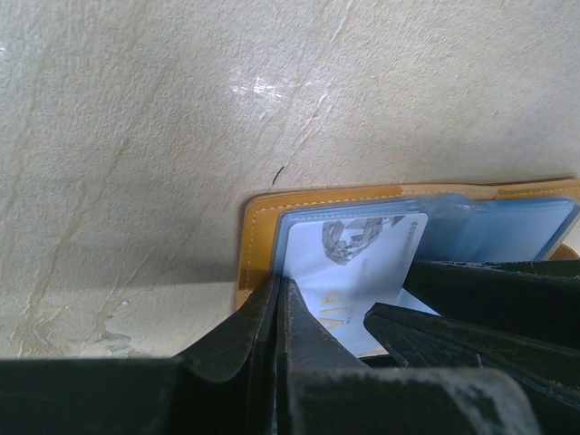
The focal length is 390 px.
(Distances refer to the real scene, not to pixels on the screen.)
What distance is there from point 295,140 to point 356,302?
0.081 meters

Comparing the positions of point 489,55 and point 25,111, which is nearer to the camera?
point 25,111

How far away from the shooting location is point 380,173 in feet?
0.443

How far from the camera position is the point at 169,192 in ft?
0.375

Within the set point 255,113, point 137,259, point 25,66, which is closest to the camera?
point 25,66

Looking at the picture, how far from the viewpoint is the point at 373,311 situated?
15.0 cm

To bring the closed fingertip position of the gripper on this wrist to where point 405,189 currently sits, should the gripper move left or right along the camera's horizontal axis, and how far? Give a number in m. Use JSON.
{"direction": "right", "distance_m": 0.046}

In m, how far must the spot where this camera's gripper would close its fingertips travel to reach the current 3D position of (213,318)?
0.034

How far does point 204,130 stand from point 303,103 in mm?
28

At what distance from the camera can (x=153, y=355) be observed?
164 mm

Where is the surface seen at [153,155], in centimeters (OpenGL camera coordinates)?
(-3.7, 1.7, -10.5)

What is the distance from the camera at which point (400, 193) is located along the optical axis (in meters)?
0.141

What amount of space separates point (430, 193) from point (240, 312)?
8.6 cm

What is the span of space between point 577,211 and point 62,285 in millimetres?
217

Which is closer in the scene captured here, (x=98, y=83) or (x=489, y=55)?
(x=98, y=83)

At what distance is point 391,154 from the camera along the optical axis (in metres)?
0.131

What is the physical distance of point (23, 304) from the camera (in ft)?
0.410

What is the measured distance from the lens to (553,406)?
0.103 meters

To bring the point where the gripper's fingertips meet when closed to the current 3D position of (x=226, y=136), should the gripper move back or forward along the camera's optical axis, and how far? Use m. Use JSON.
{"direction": "back", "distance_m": 0.040}

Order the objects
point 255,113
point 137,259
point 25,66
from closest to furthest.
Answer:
point 25,66, point 255,113, point 137,259

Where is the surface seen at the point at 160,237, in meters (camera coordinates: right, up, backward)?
(-0.041, -0.007, -0.124)

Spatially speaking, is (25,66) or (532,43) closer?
(25,66)

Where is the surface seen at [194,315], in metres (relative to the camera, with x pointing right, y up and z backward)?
(-0.038, -0.039, -0.155)

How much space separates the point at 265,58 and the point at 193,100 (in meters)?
0.021

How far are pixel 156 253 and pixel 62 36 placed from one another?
0.222 feet

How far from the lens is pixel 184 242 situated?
129 mm

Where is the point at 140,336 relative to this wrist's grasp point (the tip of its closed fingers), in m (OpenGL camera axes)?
(-0.055, -0.021, -0.005)
